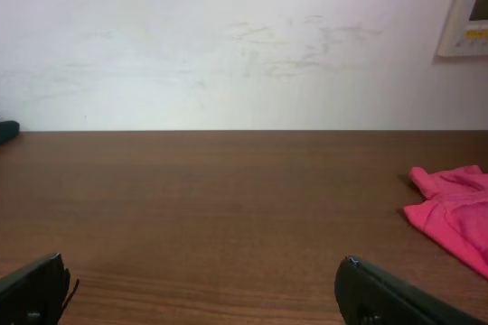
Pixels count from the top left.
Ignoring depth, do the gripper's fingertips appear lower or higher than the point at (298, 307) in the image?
higher
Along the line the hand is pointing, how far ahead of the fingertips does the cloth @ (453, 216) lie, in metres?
0.207 metres
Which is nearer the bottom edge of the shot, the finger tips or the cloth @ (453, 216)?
the finger tips
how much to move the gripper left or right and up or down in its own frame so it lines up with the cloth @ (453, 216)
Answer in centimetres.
right by 28.8 centimetres / down by 12.4 centimetres
